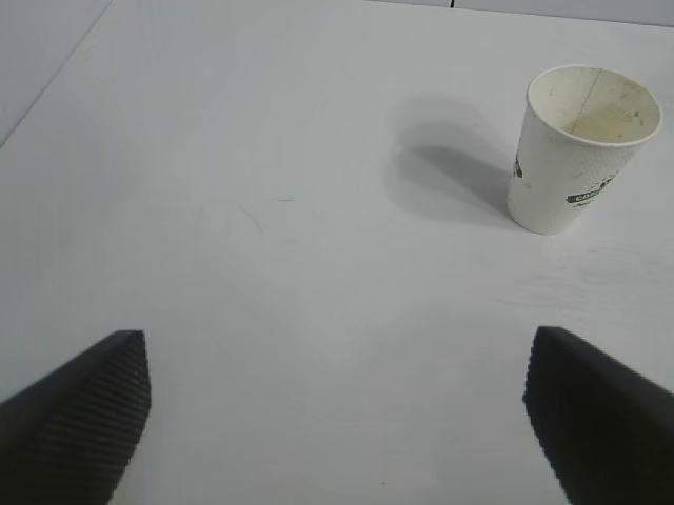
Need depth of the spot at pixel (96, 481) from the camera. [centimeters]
9.9cm.
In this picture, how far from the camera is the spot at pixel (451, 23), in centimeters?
65.3cm.
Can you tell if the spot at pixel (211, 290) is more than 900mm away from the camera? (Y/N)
N.
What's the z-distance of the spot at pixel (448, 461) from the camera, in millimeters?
329mm.
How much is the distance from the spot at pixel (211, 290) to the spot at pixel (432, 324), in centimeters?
16.5cm.
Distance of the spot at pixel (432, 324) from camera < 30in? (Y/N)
Y.
